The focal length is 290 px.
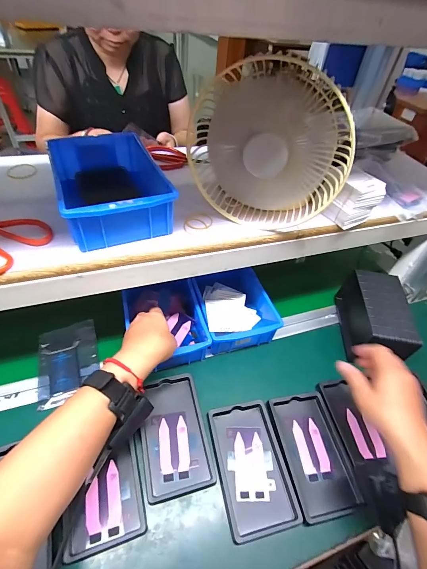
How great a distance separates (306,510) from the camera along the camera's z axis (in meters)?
0.377

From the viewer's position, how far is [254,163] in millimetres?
363

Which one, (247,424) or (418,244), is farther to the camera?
(418,244)

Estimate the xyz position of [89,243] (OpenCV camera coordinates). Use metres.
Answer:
(-0.147, -0.048, 0.346)

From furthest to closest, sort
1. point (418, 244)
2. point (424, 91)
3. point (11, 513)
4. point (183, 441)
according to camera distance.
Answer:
point (424, 91) > point (418, 244) > point (183, 441) > point (11, 513)

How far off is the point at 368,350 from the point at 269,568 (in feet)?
0.969

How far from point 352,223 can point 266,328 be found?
218 mm

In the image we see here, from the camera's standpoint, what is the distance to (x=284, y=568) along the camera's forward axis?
1.150 feet

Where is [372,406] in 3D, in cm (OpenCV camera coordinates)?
(20.1, 15.4, 36.8)

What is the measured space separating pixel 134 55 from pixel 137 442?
955 millimetres

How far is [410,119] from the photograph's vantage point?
186.7 centimetres

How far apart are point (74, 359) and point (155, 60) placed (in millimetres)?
840

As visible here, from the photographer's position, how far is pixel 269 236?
1.371 ft

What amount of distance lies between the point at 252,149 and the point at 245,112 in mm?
51

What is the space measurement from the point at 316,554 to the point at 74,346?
46.2 cm

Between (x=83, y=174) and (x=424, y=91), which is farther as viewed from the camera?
(x=424, y=91)

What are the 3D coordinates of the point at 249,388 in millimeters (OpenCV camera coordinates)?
(63, 182, 511)

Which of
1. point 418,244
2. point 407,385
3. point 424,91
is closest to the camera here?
point 407,385

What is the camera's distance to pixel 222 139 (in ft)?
1.262

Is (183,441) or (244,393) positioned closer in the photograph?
(183,441)

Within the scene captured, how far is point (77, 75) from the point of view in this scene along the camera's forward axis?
0.781 metres

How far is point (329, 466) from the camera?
0.424 m

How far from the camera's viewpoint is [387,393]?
358 mm
